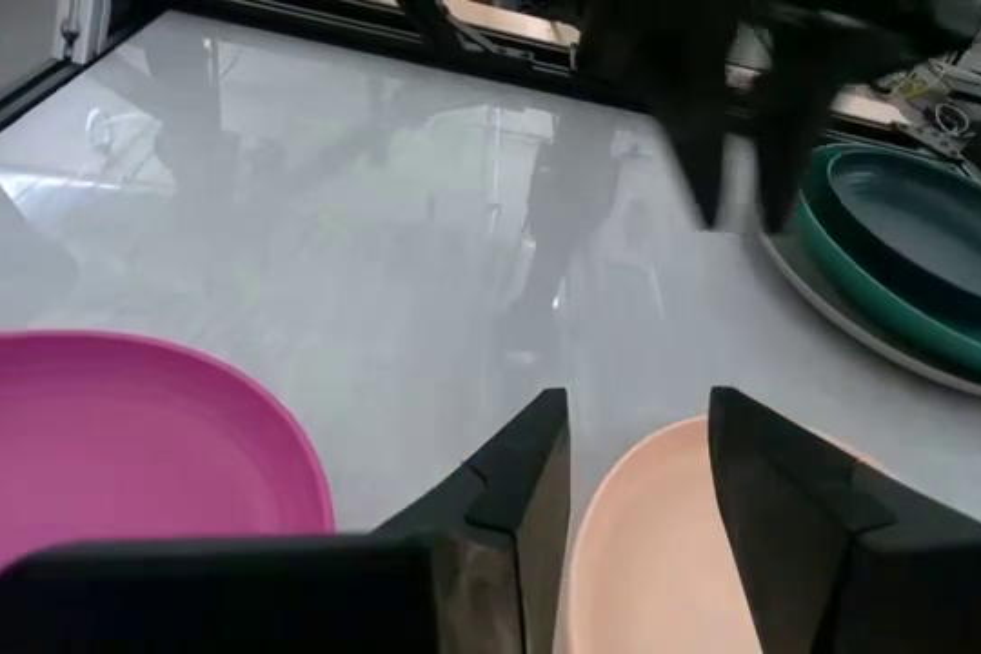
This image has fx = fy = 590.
Moving the grey plate at pixel (794, 264) the least distance sideways to touch a side border, which border, right or left, would it touch? Right
If x were measured leftward from the right edge, which of the pink plate at pixel (153, 451) and the image centre would have the higher x, the object or the centre? The object
Which way should the grey plate at pixel (794, 264) slide to get farther from the centre of the photo, right or left? Right
